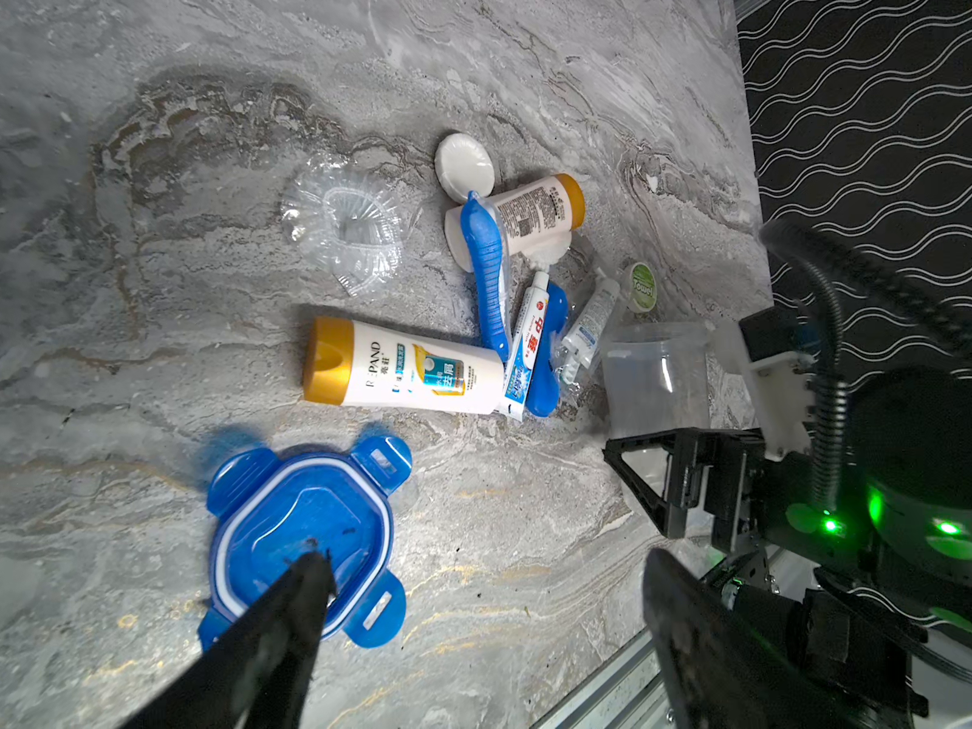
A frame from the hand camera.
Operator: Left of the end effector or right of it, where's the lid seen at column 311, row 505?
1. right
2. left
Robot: 2
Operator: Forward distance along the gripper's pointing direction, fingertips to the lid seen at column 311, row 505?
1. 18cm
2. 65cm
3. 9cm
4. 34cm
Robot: 3
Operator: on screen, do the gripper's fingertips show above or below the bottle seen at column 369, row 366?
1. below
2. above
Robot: 1
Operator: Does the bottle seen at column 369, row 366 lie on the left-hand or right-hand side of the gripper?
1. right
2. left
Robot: 2
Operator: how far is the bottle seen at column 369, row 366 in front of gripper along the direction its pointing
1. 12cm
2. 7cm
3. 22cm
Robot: 1
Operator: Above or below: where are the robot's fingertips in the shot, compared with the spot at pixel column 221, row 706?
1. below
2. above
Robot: 2
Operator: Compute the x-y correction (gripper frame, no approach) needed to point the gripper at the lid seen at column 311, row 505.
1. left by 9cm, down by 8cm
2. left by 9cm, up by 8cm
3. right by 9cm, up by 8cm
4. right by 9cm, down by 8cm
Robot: 1
